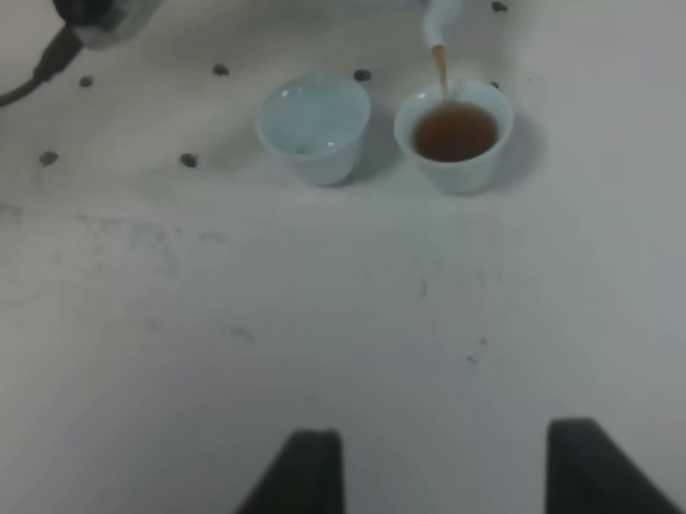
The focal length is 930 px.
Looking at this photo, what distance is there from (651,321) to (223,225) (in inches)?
8.61

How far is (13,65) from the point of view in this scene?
0.604m

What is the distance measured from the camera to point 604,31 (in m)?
0.524

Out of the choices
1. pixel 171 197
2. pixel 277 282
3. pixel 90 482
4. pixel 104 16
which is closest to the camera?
pixel 90 482

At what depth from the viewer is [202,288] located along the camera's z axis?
0.466 metres

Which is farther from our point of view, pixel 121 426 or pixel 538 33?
pixel 538 33

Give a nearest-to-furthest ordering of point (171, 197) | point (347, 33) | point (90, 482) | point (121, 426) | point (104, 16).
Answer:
point (90, 482), point (104, 16), point (121, 426), point (171, 197), point (347, 33)

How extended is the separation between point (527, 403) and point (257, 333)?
0.429 ft

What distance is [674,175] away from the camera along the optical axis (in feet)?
1.483

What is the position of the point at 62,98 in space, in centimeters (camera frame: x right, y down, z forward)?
(-16.9, -9.6, 57.6)

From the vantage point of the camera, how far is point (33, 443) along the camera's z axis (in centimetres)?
43.0

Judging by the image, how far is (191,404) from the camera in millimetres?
427

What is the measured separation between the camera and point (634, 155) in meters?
0.465

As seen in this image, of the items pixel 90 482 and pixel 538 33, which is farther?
pixel 538 33

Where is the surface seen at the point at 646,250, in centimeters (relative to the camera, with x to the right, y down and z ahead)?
(14.2, -0.3, 42.9)

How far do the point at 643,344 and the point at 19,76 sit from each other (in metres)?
0.413

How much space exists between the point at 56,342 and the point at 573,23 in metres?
0.331

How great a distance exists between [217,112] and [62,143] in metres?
0.091

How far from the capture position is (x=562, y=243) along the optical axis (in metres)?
0.440

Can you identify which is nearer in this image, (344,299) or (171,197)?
(344,299)

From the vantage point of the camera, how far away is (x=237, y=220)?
489 mm

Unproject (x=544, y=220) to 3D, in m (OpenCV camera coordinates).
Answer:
(0.098, -0.018, 0.451)

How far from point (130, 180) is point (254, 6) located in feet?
0.497
